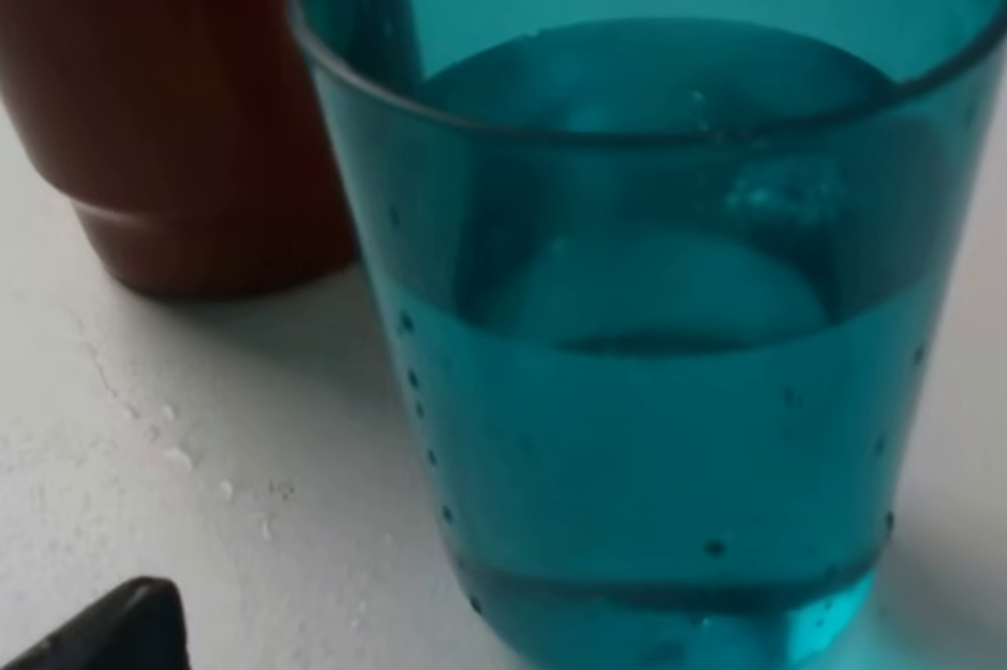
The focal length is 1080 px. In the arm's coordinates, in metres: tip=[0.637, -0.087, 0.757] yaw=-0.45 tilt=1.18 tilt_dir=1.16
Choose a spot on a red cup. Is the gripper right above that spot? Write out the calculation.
Red cup: pixel (170, 100)
Where the gripper would land: below the picture
Offset right in the picture ≈ -0.071 m
Offset up in the picture ≈ 0.101 m
Picture right, in the arm's axes = (cos(yaw), sin(yaw)) = (cos(-0.45), sin(-0.45)) = (0.900, -0.435)
Picture up, in the arm's axes = (-sin(yaw), cos(yaw)) = (0.435, 0.900)
Move = offset right * picture right + offset up * picture up = -0.071 * (0.900, -0.435) + 0.101 * (0.435, 0.900) = (-0.020, 0.122) m
New position = tip + move = (0.637, -0.087) + (-0.020, 0.122) = (0.617, 0.035) m
Distance to move = sqrt((-0.020)^2 + 0.122^2) = 0.124 m
Lined up (within 0.02 m)? 0.124 >= 0.02, so no
